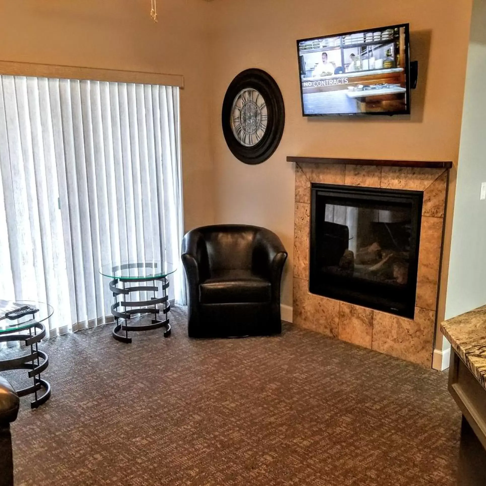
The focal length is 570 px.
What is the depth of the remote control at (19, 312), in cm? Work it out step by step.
Edge pixels: (4, 317), (37, 308)
Physical size parallel to the image plane ≈ 21.1 cm
Size in pixels = sqrt((37 - 4)^2 + (317 - 308)^2) = 34 px
Depth = focal length * physical size / size in pixels = 570 * 21.1 / 34 = 353.7 cm
